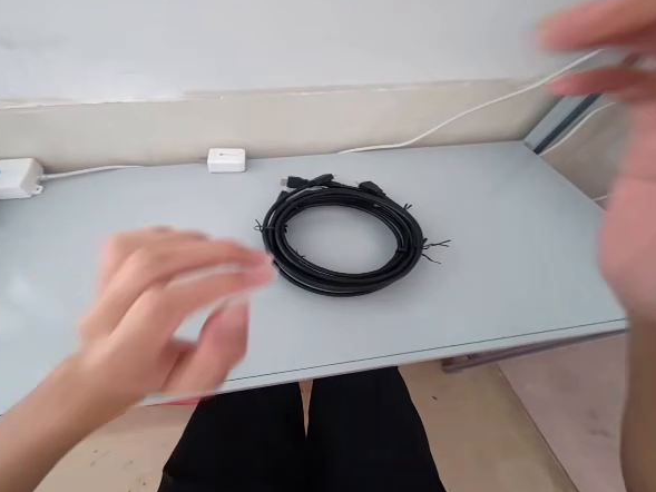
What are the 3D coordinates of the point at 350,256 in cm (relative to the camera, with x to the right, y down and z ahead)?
(2.3, 1.4, 40.5)

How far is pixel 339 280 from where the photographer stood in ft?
1.275

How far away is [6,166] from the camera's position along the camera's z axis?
16.11 inches

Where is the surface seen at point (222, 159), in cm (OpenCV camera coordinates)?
(-15.1, -16.5, 47.6)

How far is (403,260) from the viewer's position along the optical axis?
1.318 feet

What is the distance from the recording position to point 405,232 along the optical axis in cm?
42.1

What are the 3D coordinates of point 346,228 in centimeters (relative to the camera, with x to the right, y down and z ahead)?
(2.0, -2.8, 42.4)

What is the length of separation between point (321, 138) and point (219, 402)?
0.520m

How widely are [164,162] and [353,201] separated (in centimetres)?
28.4

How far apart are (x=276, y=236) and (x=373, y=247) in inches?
4.38

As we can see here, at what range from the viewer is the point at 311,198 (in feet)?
1.426

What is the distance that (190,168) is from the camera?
49.0cm

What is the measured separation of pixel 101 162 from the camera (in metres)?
0.453

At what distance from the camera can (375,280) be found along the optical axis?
1.314 ft

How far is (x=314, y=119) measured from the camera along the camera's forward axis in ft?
1.576
